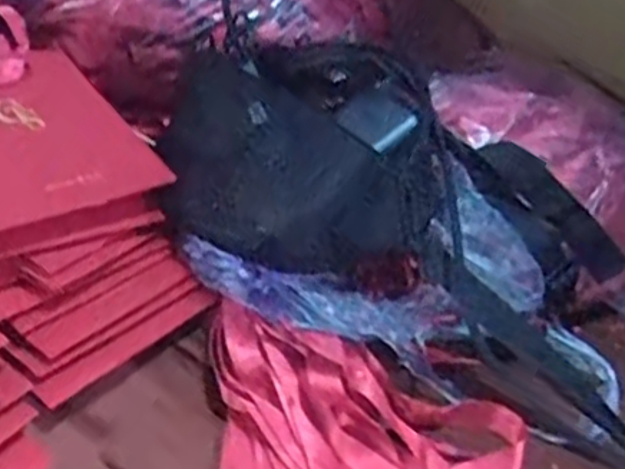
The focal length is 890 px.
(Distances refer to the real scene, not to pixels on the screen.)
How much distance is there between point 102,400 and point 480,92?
34.6cm

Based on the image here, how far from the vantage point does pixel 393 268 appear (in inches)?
22.99

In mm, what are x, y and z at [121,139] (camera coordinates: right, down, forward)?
(-130, -64, 598)

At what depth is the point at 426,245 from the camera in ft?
1.800

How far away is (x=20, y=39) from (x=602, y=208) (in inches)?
17.75

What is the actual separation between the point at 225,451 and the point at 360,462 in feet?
0.259

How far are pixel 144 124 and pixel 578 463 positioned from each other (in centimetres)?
42.6

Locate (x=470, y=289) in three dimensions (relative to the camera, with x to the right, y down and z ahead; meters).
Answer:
(0.098, 0.034, 0.551)

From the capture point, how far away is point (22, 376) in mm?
499

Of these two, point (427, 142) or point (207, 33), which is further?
point (207, 33)

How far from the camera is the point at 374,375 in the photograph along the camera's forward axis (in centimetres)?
54.4

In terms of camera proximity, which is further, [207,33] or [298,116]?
[207,33]

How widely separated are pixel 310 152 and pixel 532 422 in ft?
0.736

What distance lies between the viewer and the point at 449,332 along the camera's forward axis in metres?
0.567

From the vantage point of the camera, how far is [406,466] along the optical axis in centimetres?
51.4

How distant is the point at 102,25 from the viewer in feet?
2.328

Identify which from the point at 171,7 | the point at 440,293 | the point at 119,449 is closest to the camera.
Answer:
the point at 119,449

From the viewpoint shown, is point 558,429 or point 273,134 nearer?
point 558,429

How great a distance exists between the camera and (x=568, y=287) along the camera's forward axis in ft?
1.910

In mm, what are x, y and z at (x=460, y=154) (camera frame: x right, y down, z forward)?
(99, -53, 592)

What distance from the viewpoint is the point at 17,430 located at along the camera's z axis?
1.579 ft

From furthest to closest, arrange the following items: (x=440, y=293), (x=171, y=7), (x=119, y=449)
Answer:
(x=171, y=7) → (x=440, y=293) → (x=119, y=449)

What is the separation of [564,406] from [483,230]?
4.66 inches
